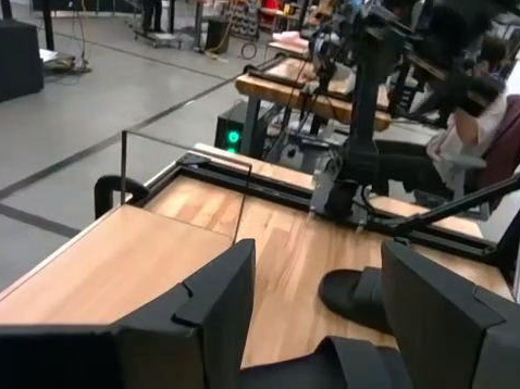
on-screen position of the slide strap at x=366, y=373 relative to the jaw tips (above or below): below
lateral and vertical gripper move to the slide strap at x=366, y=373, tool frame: 2.9 inches to the right / 10.7 inches down
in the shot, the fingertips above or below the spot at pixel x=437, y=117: below
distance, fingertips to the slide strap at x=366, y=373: 13.8 inches
